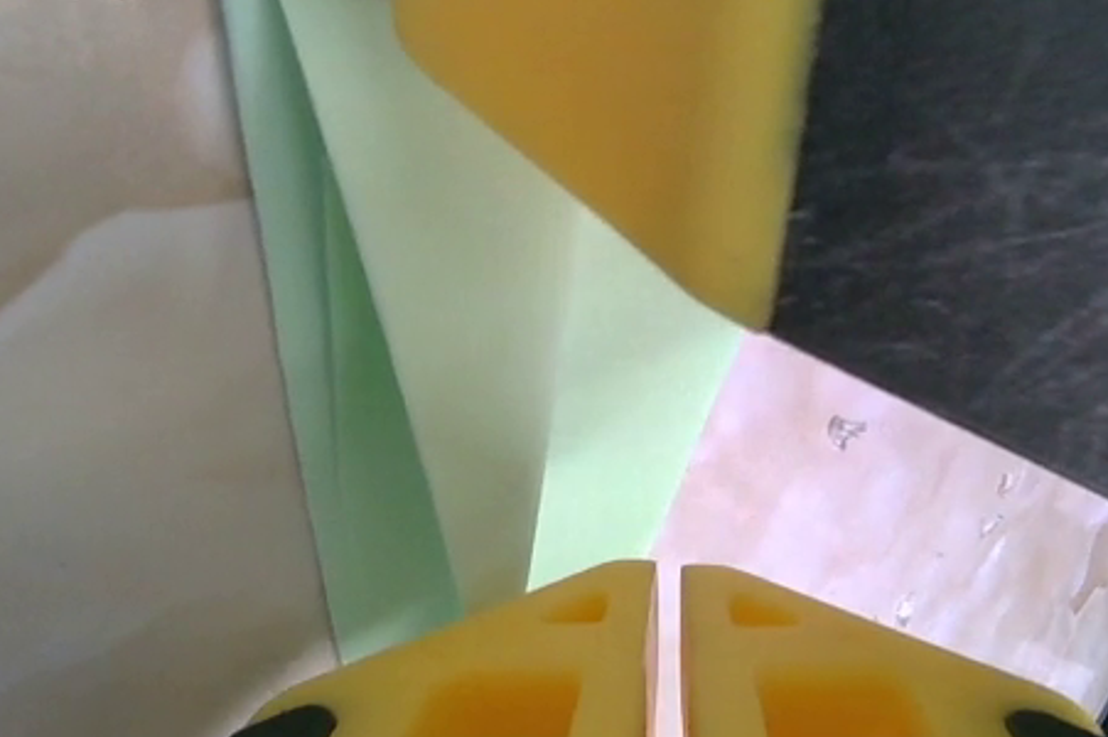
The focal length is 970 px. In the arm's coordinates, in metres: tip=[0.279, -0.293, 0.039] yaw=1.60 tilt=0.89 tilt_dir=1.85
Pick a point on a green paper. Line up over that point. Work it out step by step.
Green paper: at (372, 507)
Spot straight below the gripper: (506, 523)
Offset right in the picture ≈ -0.016 m
Offset up in the picture ≈ 0.008 m
Picture right, in the arm's axes = (cos(yaw), sin(yaw)) = (cos(1.60), sin(1.60)) = (-0.029, 1.000)
Picture up, in the arm's axes = (-sin(yaw), cos(yaw)) = (-1.000, -0.029)
Move = offset right * picture right + offset up * picture up = -0.016 * (-0.029, 1.000) + 0.008 * (-1.000, -0.029) = (-0.008, -0.016) m
Target = tip + move = (0.279, -0.293) + (-0.008, -0.016) = (0.271, -0.309) m
Length of the move = sqrt((-0.008)^2 + (-0.016)^2) = 0.018 m
Lined up before moving (within 0.02 m)? 0.018 < 0.02, so yes
